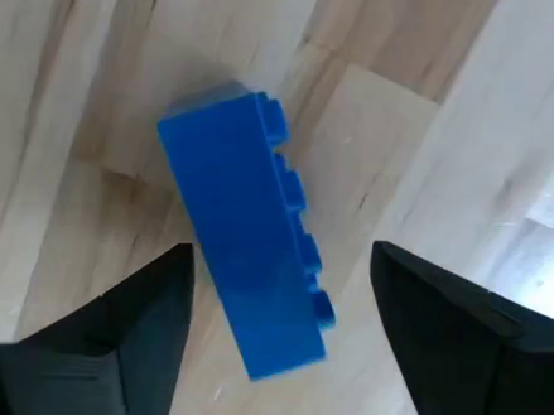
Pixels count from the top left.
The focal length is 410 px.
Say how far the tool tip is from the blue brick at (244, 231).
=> 0.9 in.
